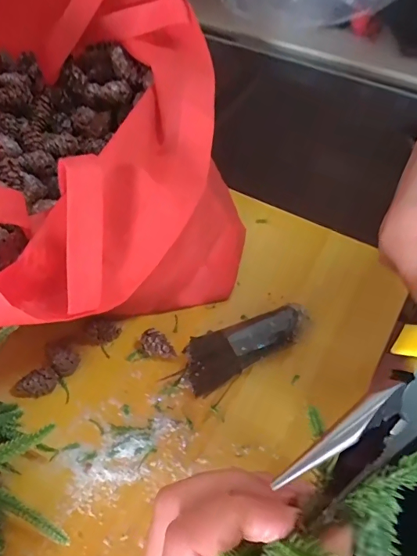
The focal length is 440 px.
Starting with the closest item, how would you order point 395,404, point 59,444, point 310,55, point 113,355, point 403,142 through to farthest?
1. point 395,404
2. point 59,444
3. point 113,355
4. point 310,55
5. point 403,142

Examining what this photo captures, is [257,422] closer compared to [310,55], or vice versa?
[257,422]

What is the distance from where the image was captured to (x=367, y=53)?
626mm

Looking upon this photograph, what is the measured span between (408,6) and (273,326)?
0.469 meters

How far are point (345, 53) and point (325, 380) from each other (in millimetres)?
456

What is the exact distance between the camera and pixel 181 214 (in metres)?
0.338

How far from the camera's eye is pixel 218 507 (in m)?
0.137

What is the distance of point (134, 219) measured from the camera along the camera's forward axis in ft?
1.066

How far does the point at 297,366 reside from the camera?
0.403 metres

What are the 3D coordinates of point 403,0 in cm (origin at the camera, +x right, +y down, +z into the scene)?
(23.6, -33.8, 60.0)

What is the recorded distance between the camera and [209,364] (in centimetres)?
37.9

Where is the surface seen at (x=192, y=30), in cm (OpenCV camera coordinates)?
(-1.7, -23.5, 44.6)

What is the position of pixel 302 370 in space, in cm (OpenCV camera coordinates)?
(8.4, 8.4, 40.2)

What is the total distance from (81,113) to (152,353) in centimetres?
25.7

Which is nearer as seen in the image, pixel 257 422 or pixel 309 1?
pixel 257 422

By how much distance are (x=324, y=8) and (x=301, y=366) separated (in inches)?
19.70

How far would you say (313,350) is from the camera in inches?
16.22

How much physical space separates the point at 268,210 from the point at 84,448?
0.325m

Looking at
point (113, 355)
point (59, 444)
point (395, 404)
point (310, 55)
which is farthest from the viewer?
point (310, 55)

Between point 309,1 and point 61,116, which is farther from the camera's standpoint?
point 309,1

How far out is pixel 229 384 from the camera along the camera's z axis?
0.389 m

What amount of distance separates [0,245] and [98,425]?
16.6 cm

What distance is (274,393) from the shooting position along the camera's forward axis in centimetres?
38.6
